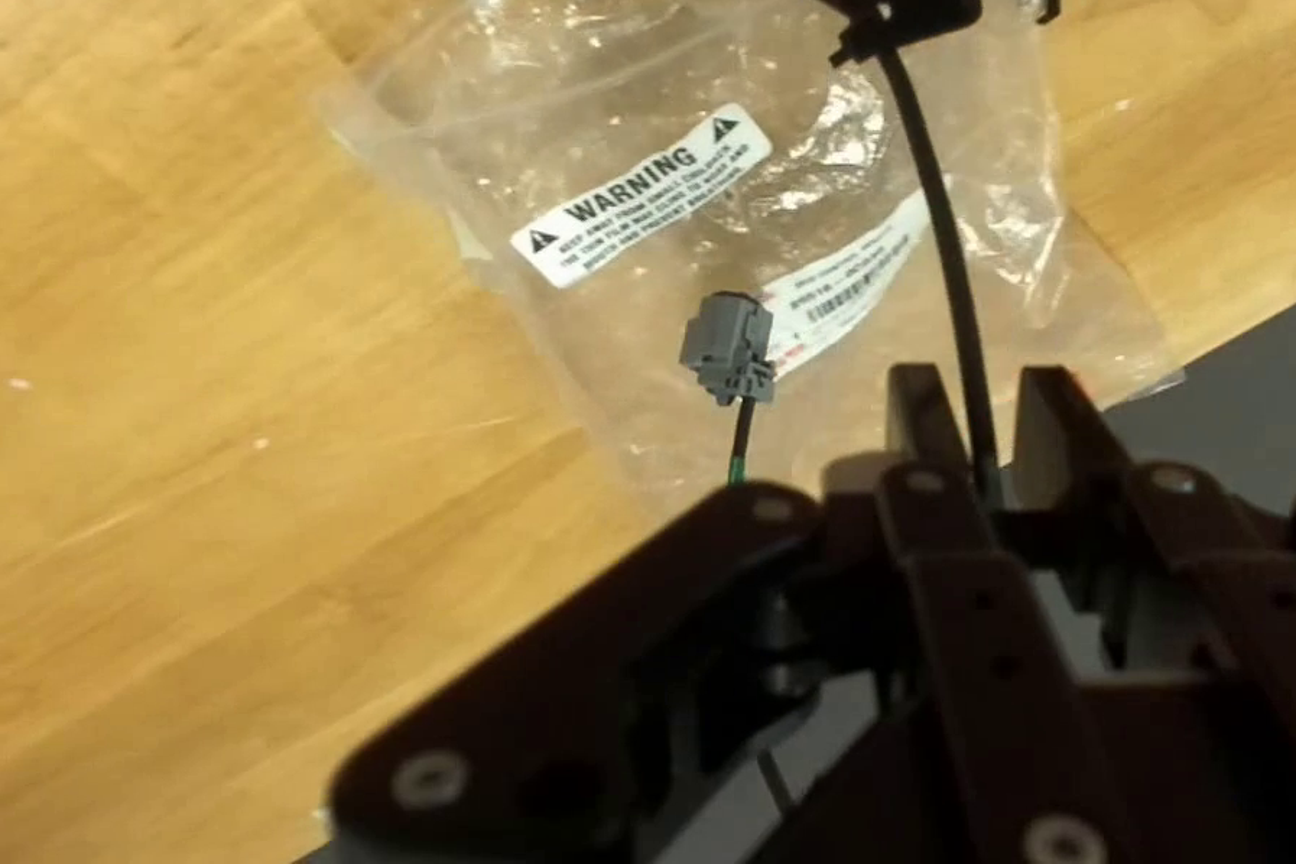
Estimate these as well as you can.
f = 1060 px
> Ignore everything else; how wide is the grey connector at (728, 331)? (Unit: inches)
approx. 1.3 inches
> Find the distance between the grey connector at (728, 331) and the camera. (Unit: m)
approx. 0.392 metres
